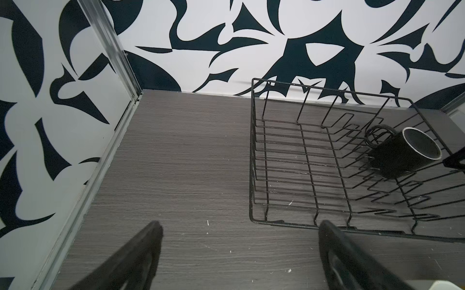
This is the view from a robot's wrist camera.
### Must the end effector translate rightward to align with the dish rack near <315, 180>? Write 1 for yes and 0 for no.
1

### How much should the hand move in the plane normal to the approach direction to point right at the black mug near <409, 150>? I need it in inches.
14.3 in right; 3.4 in down

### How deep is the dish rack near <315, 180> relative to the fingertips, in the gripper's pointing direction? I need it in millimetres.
approx. 256 mm

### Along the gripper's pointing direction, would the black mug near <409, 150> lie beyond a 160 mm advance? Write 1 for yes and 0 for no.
1

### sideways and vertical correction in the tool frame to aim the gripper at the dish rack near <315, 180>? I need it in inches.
7.8 in right; 7.1 in down

